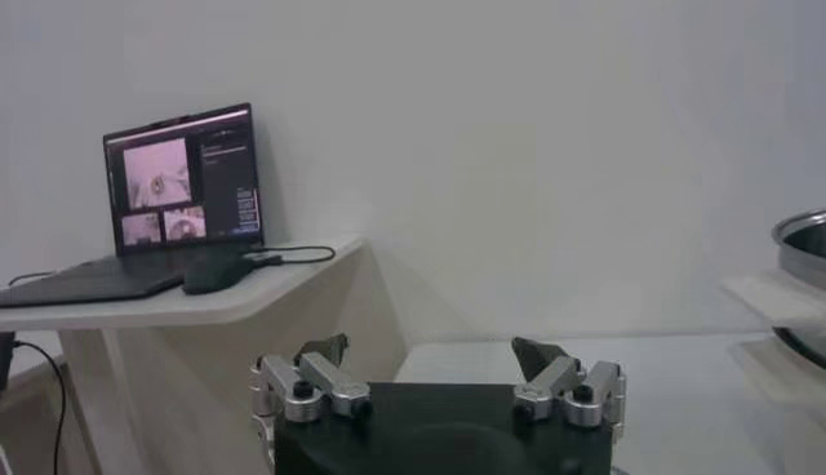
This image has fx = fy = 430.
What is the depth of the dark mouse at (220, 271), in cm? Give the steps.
Physical size ≈ 9.3 cm
Edge pixels: (183, 281), (254, 263)
Apparent size = √((254 − 183)² + (281 − 263)²) = 73 px
Depth = focal length × physical size ÷ apparent size = 430 × 9.3 ÷ 73 = 54.8 cm
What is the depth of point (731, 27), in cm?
56.1
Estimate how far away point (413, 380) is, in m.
0.632
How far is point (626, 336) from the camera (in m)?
0.650
